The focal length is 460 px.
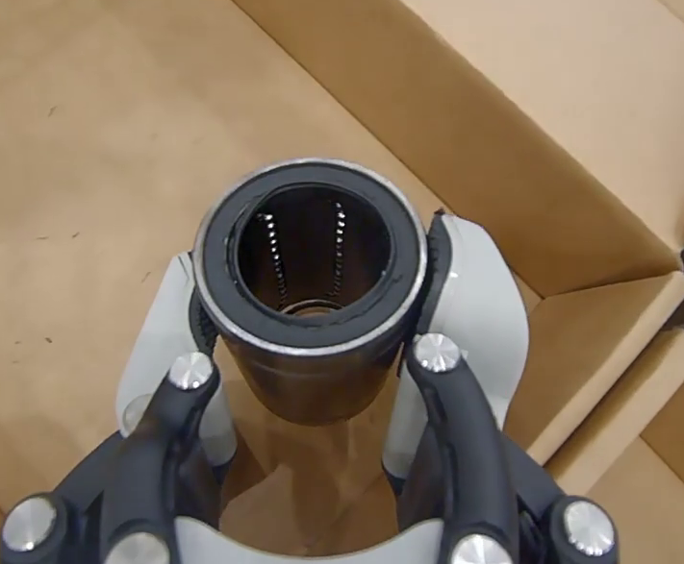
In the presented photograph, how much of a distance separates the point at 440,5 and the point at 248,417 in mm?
152

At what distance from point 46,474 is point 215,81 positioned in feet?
0.548

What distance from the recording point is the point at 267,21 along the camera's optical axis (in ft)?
0.610

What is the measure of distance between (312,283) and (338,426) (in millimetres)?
60

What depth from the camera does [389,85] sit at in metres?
0.157

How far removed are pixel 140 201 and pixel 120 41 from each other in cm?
7.6

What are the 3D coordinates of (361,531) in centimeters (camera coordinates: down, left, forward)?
(8.5, -0.5, 16.1)

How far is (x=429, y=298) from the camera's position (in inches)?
4.07

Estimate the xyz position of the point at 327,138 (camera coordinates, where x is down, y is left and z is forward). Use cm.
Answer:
(-6.0, 0.8, 18.9)

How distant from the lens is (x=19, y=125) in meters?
0.183

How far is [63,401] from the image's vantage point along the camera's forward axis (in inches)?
6.62

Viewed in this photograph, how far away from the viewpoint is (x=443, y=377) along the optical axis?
86 millimetres

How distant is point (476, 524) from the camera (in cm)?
6.5

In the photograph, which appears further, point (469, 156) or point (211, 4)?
point (211, 4)

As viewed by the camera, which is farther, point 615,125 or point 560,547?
point 615,125

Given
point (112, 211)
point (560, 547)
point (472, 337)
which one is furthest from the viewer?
point (112, 211)

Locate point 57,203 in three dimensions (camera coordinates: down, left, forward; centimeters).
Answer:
(-3.2, 11.7, 17.9)

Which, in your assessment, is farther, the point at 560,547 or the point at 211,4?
the point at 211,4

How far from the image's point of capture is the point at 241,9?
19.5cm

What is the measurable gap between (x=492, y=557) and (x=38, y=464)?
0.170m

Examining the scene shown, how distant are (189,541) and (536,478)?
0.189ft

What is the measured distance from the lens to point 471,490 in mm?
69

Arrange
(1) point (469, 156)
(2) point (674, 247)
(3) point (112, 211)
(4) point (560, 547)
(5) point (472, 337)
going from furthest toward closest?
(3) point (112, 211)
(1) point (469, 156)
(2) point (674, 247)
(5) point (472, 337)
(4) point (560, 547)
